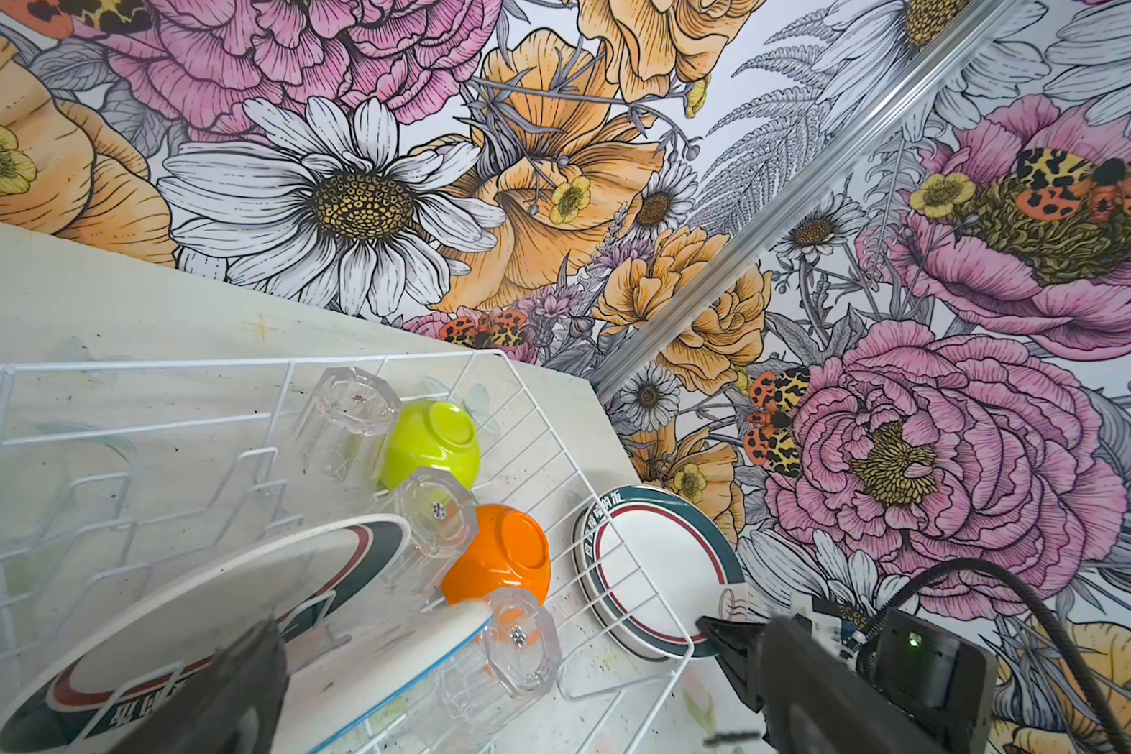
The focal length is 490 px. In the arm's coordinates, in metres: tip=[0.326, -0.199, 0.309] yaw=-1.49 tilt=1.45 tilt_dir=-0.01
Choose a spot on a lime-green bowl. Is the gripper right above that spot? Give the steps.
Lime-green bowl: at (435, 430)
Going straight down, the gripper lands: below the image
Gap right in the image ~ 0.060 m
Gap up in the image ~ 0.289 m
Image right, in the arm's axes = (cos(yaw), sin(yaw)) = (cos(-1.49), sin(-1.49)) = (0.081, -0.997)
Image up, in the arm's axes = (-sin(yaw), cos(yaw)) = (0.997, 0.081)
Move = gap right * image right + gap up * image up = 0.060 * (0.081, -0.997) + 0.289 * (0.997, 0.081) = (0.293, -0.036) m
Goal = tip + move = (0.326, -0.199) + (0.293, -0.036) = (0.619, -0.235) m
Distance to move = sqrt(0.293**2 + (-0.036)**2) = 0.295 m
Lined up (within 0.02 m)? 0.295 >= 0.02, so no
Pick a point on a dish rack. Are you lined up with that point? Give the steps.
Dish rack: at (51, 486)
Going straight down, the gripper lands: below the image
Gap right in the image ~ -0.153 m
Gap up in the image ~ 0.171 m
Image right, in the arm's axes = (cos(yaw), sin(yaw)) = (cos(-1.49), sin(-1.49)) = (0.081, -0.997)
Image up, in the arm's axes = (-sin(yaw), cos(yaw)) = (0.997, 0.081)
Move = gap right * image right + gap up * image up = -0.153 * (0.081, -0.997) + 0.171 * (0.997, 0.081) = (0.158, 0.166) m
Goal = tip + move = (0.326, -0.199) + (0.158, 0.166) = (0.484, -0.033) m
Distance to move = sqrt(0.158**2 + 0.166**2) = 0.229 m
Lined up (within 0.02 m)? 0.229 >= 0.02, so no
